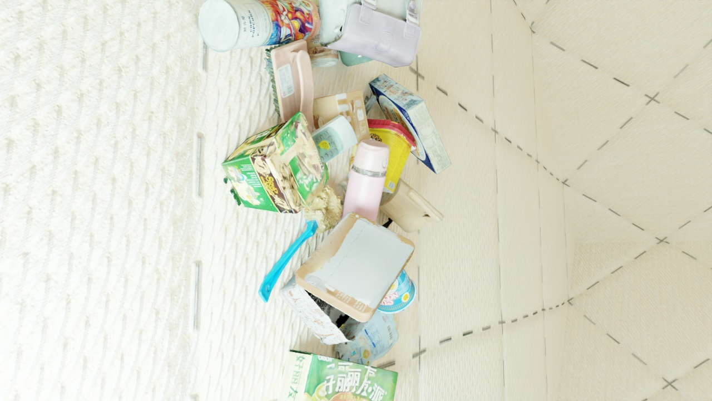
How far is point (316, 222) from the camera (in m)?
0.830
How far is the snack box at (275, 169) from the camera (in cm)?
74.7
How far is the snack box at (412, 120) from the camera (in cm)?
109.9
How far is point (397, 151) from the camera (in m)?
0.973
